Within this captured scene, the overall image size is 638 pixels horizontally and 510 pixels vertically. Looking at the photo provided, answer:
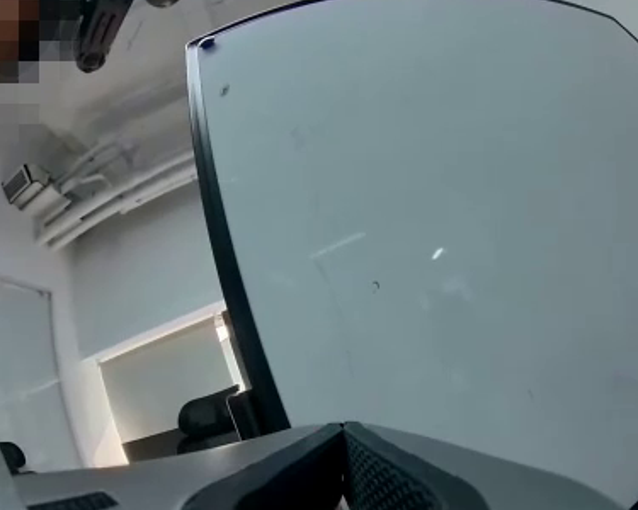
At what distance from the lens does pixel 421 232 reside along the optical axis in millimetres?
213

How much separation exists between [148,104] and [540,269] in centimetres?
284.7

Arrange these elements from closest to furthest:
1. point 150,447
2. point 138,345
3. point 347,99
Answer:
point 347,99
point 150,447
point 138,345

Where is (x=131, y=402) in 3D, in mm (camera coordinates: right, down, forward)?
(-1603, 1152, 1686)

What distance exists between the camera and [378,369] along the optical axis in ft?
0.597

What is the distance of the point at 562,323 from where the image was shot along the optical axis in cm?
16.6

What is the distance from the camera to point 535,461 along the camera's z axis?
0.131 m

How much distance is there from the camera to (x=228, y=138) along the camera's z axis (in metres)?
0.279

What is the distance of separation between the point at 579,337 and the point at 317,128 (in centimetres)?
33.2

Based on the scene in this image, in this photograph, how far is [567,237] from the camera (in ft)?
0.624

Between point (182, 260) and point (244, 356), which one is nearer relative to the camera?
point (244, 356)

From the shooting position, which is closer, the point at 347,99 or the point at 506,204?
the point at 506,204

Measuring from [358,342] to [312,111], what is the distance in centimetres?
24.8

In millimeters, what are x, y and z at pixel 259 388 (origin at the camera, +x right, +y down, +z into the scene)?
(-50, 107, 188)

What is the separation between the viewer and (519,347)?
6.62 inches

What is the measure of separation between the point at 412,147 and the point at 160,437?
2333 millimetres

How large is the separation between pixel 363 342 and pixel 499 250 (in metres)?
0.146

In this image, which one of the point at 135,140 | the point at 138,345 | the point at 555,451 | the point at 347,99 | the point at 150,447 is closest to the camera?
the point at 555,451

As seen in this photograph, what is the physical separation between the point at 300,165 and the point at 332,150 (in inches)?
1.40

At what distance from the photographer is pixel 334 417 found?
0.572 feet

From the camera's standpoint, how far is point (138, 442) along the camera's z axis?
1.487 metres

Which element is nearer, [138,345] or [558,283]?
[558,283]

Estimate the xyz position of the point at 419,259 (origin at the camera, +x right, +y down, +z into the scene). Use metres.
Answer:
(0.084, 0.002, 0.206)
